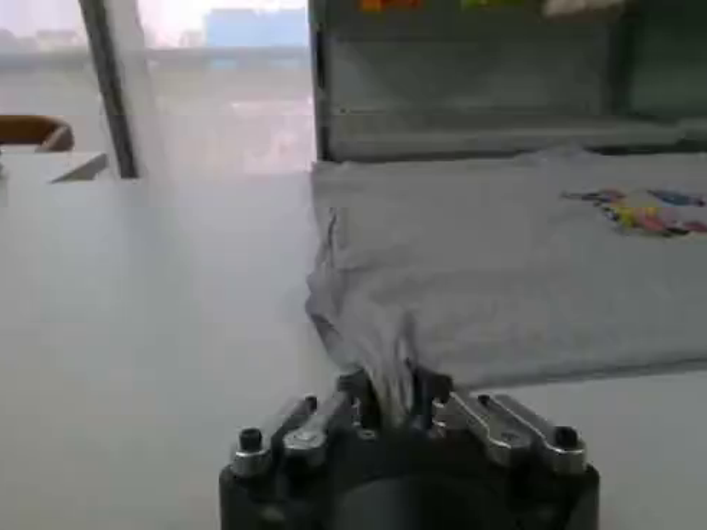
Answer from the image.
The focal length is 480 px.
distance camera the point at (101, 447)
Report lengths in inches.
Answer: 7.8
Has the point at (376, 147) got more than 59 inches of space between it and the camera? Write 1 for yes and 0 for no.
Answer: 0
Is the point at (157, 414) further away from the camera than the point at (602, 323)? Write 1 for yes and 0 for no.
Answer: 0
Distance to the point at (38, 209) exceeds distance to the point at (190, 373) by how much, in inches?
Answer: 10.2
